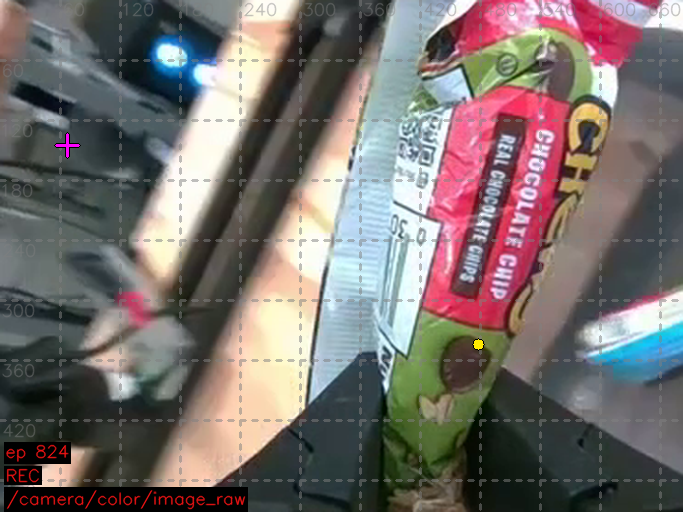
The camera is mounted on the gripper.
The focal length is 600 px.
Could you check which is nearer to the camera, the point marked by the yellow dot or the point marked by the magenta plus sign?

point marked by the yellow dot

